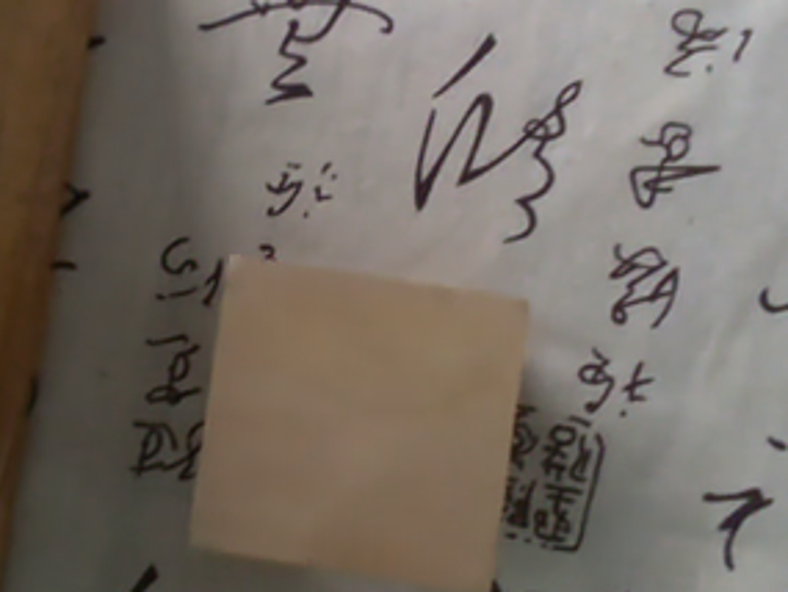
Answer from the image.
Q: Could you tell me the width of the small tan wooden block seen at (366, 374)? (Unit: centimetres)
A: 6.2 centimetres
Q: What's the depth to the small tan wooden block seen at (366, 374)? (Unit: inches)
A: 10.1 inches
